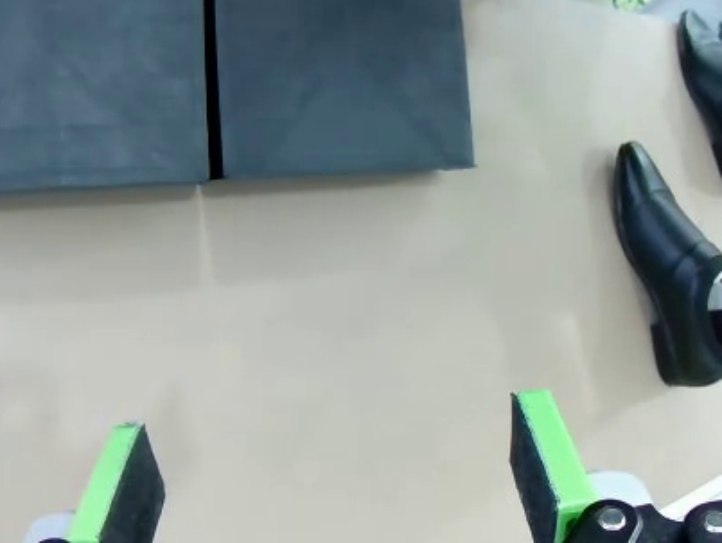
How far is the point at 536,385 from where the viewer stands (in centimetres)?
58.7

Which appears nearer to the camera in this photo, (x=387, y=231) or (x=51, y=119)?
(x=51, y=119)

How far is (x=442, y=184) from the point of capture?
0.587 m

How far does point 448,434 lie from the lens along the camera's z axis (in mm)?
540

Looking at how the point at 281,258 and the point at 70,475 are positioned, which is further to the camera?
the point at 281,258

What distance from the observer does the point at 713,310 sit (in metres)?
0.599

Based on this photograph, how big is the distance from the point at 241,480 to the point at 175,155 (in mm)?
241

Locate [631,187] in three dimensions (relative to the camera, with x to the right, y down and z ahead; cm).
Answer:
(28.6, -8.5, 64.5)

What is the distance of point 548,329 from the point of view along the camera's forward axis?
606mm

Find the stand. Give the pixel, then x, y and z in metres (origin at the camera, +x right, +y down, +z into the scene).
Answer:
(185,15), at (-0.120, -0.177, 0.417)

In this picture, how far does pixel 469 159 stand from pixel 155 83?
25.9 centimetres

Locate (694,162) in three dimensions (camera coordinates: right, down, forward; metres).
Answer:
(0.433, -0.136, 0.762)

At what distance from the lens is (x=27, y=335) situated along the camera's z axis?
1.371ft

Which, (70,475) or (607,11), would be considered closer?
(70,475)

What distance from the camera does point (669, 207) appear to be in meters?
0.630

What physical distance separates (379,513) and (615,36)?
62.6cm

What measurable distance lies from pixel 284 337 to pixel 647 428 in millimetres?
409

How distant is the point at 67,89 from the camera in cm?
38.6
